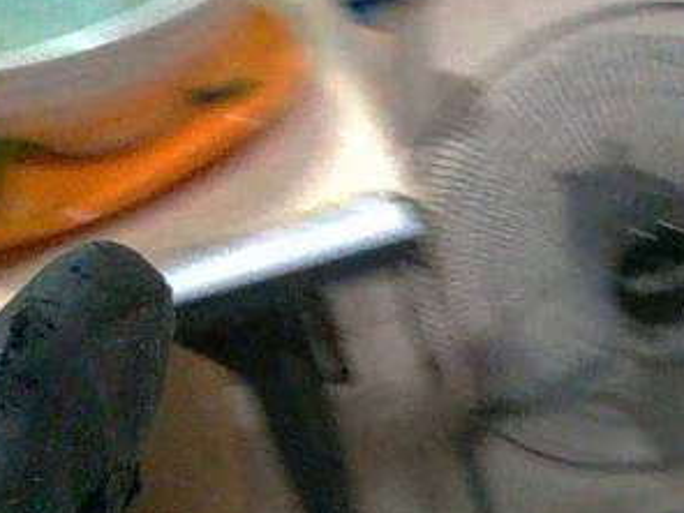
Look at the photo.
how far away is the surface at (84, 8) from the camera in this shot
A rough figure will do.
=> Depth: 13 in.
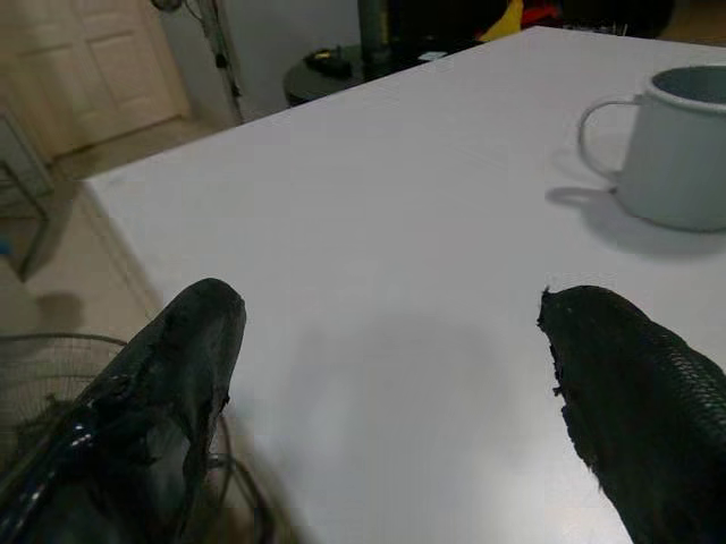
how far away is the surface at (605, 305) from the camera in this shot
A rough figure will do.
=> Depth: 3 in.
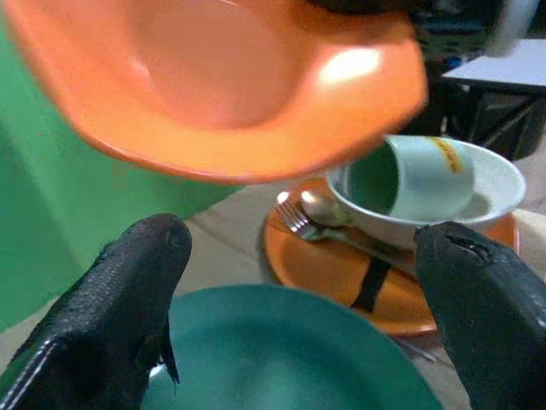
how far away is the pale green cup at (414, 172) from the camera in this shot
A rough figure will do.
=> Depth: 12 in.
